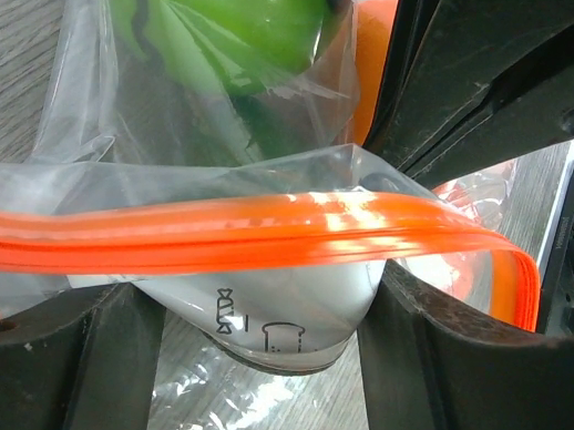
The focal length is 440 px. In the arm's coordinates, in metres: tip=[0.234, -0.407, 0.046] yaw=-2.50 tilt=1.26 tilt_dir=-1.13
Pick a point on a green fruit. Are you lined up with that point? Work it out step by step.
Green fruit: pixel (237, 10)
Where the gripper would land if lowered straight down: (257, 249)
Offset right in the image ≈ -0.029 m
Offset up in the image ≈ 0.062 m
Image right, in the arm's axes = (cos(yaw), sin(yaw)) = (cos(-2.50), sin(-2.50)) = (-0.801, -0.598)
Image up, in the arm's axes = (-sin(yaw), cos(yaw)) = (0.598, -0.801)
Move = offset right · image right + offset up · image up = -0.029 · (-0.801, -0.598) + 0.062 · (0.598, -0.801) = (0.060, -0.032) m
Goal = tip + move = (0.234, -0.407) + (0.060, -0.032) = (0.294, -0.439) m
Length of the move = √(0.060² + (-0.032)²) = 0.068 m
Lined up (within 0.02 m)? 0.068 ≥ 0.02, so no
